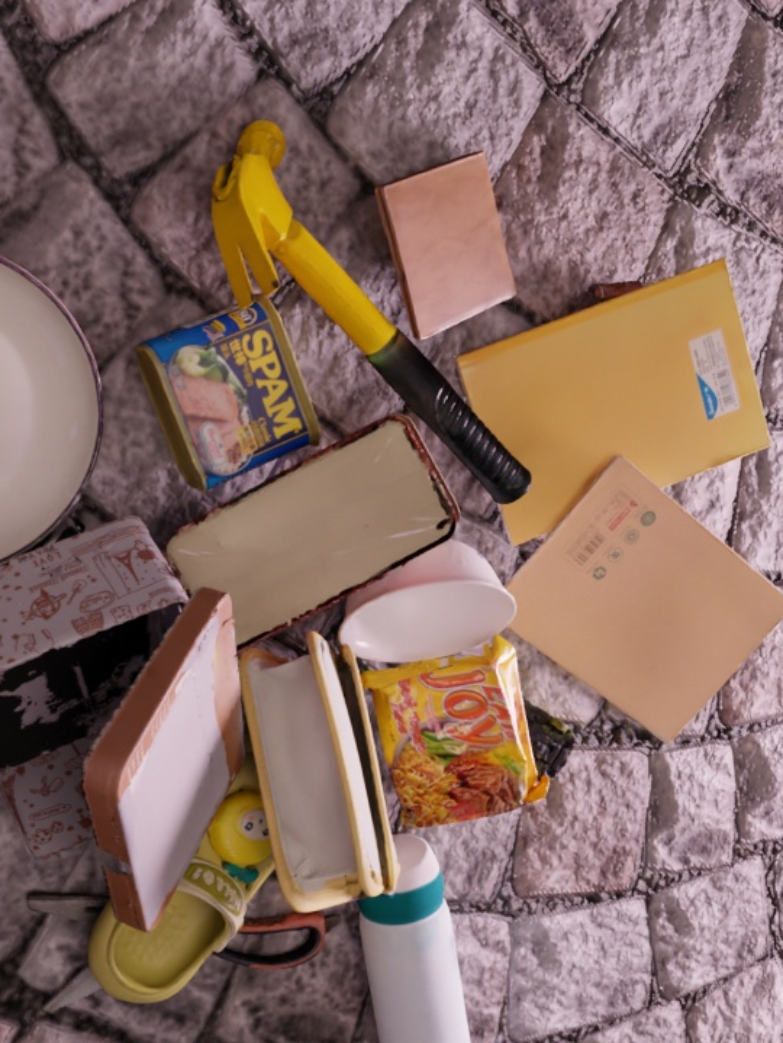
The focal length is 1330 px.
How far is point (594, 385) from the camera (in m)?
0.934
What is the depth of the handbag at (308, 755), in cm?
85.7
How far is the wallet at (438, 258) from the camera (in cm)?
86.6
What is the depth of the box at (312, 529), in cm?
80.7
